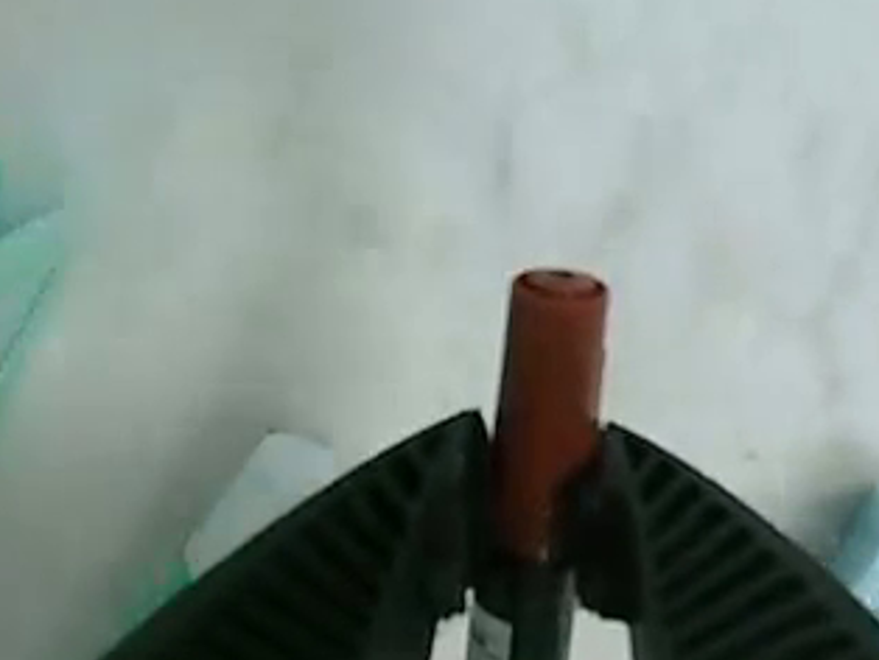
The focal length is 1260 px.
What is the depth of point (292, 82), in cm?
18.0
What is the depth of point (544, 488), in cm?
13.0
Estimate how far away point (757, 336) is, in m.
0.186
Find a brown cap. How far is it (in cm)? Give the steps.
Location: (552, 348)
Edges: (537, 558), (559, 271)
Span in the image = sqrt((559 - 537)^2 + (558 - 271)^2) = 288 px
True span: about 3.0 cm
Distance = focal length * true span / span in the image = 1260 * 3.0 / 288 = 13.1 cm
